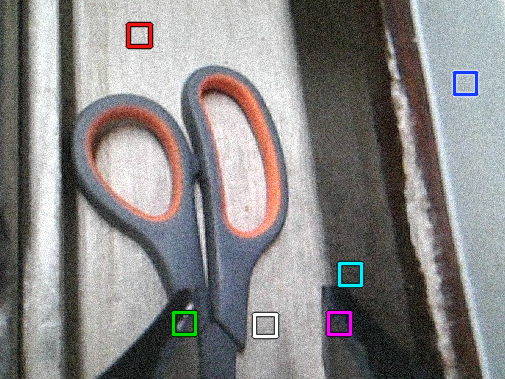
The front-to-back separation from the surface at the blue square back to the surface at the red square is 7.5cm.
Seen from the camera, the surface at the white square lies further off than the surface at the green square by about 9.0cm.
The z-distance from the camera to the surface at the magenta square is 9.9cm.
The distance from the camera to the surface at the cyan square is 18.5cm.
